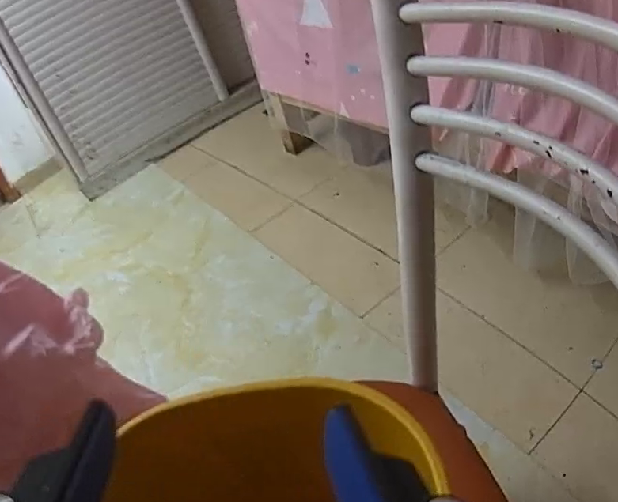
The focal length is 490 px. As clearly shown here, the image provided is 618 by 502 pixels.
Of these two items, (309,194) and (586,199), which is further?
(309,194)

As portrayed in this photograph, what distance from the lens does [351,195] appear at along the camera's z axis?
1.49 meters

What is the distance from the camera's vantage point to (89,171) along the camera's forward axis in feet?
6.16

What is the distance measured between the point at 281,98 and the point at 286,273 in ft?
2.09

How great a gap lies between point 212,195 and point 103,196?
56.9 cm

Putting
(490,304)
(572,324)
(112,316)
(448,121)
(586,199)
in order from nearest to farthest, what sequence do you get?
(448,121), (586,199), (572,324), (490,304), (112,316)

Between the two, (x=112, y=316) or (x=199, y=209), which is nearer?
(x=112, y=316)

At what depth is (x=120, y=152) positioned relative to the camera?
1.93 metres

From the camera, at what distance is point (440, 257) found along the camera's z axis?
3.980 feet

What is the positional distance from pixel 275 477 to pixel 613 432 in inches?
31.26

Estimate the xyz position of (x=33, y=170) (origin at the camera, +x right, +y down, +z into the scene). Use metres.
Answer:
(-1.422, -0.460, 2.251)

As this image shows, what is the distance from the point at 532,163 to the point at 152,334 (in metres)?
1.02

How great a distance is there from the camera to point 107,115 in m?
1.82

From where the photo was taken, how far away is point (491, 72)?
25.6 centimetres

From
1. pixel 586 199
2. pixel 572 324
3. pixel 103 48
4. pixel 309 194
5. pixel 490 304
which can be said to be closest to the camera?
pixel 586 199

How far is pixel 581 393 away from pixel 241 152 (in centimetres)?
145.7

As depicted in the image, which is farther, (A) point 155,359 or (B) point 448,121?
(A) point 155,359

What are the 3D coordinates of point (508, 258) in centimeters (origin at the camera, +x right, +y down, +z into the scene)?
(50.5, 0.8, 115.8)

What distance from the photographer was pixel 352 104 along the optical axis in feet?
4.26

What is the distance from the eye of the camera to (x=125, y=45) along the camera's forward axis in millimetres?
1739

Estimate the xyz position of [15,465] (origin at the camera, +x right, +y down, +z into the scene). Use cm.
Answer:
(-16.3, 12.0, 21.9)

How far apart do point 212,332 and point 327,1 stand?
0.91 meters

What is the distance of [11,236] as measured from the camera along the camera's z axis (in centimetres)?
190.9
